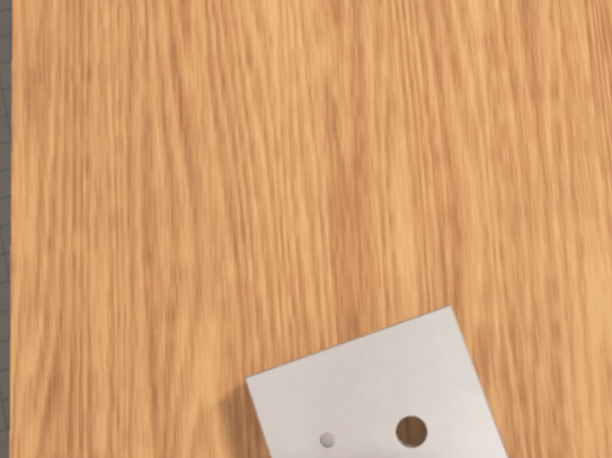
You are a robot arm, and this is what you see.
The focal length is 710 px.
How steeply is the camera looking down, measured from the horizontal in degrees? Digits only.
77
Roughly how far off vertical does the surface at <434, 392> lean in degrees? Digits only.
90
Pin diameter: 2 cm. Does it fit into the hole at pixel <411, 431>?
nope
